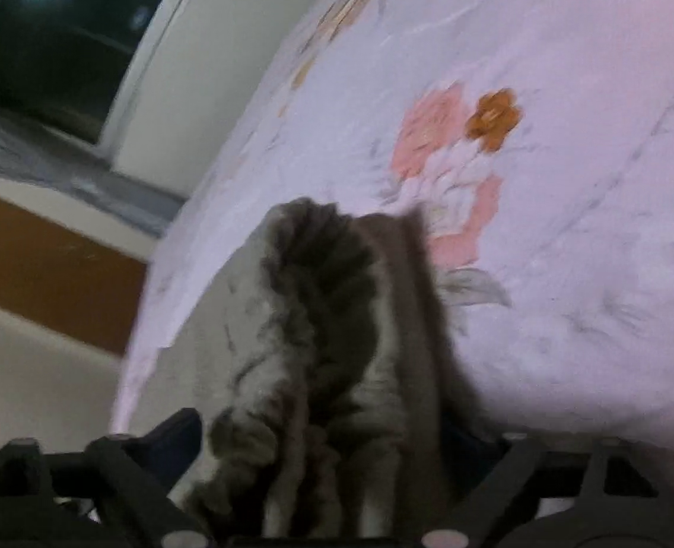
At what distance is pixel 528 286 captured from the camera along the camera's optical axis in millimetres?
128

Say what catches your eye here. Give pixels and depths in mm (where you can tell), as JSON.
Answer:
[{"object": "window", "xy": [49, 10]}, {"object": "gathered elastic waistband", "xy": [322, 360]}, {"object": "wooden door", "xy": [8, 253], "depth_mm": 1957}]

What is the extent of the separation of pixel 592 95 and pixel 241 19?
5.473 feet

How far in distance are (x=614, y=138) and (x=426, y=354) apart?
0.311ft

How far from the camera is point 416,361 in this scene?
0.439 feet

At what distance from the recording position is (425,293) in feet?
0.524

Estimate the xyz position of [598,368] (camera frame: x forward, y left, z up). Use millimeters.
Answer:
(96, -67, -22)

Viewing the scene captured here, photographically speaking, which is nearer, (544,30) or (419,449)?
(419,449)

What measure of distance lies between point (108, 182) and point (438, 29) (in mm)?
1809

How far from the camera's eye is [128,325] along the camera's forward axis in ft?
7.722

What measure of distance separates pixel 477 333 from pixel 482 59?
146 millimetres

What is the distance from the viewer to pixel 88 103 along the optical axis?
5.424ft

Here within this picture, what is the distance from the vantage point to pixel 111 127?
1.710 m

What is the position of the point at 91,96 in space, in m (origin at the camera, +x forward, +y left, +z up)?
(1.637, 1.080, 0.820)

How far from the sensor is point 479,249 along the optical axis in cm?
15.4

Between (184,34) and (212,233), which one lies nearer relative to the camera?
(212,233)

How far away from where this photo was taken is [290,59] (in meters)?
0.795
